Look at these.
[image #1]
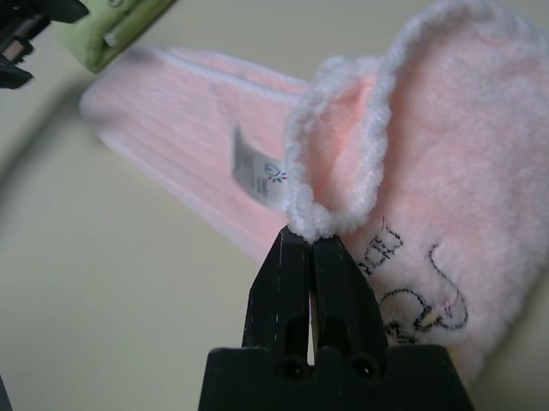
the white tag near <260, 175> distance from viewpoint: 22.5 cm
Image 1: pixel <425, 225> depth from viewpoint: 13.6 cm
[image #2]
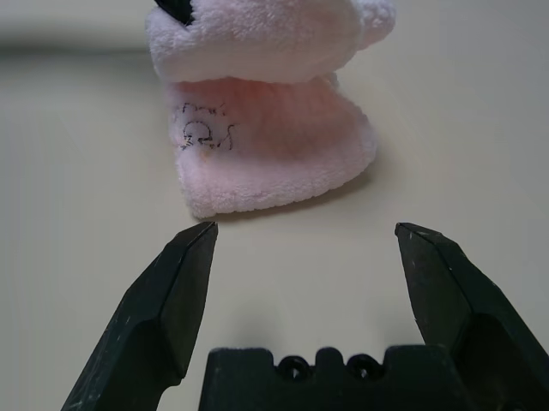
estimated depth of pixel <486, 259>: 22.6 cm
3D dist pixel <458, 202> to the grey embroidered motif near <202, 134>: 19.5 cm
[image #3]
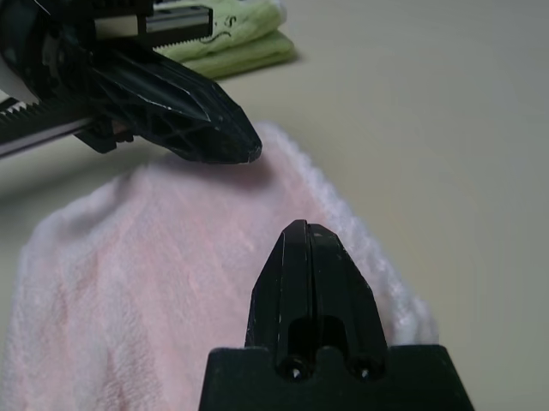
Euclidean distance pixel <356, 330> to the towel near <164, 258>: 10.8 cm
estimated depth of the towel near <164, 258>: 15.7 cm
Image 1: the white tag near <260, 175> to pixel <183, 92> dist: 14.0 cm
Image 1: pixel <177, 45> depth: 37.5 cm
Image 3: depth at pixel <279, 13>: 35.2 cm
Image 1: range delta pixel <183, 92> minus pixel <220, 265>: 10.2 cm
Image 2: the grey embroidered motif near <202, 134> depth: 23.3 cm
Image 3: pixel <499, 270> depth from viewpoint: 17.3 cm
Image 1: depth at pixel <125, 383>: 19.0 cm
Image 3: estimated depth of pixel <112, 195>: 18.3 cm
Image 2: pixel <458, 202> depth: 25.5 cm
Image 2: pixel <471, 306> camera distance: 7.8 cm
